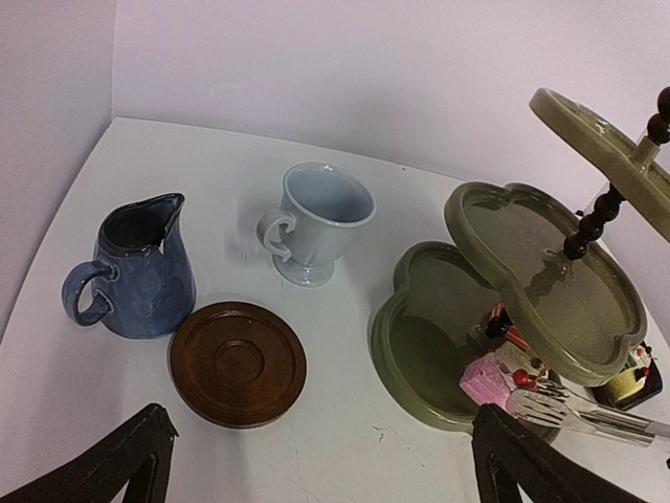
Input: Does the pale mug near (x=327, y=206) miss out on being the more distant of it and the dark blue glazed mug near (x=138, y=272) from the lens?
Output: no
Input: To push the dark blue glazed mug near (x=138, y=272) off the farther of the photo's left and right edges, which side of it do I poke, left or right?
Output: left
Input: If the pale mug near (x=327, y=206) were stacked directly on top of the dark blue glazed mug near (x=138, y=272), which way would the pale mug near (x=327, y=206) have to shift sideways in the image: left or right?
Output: left
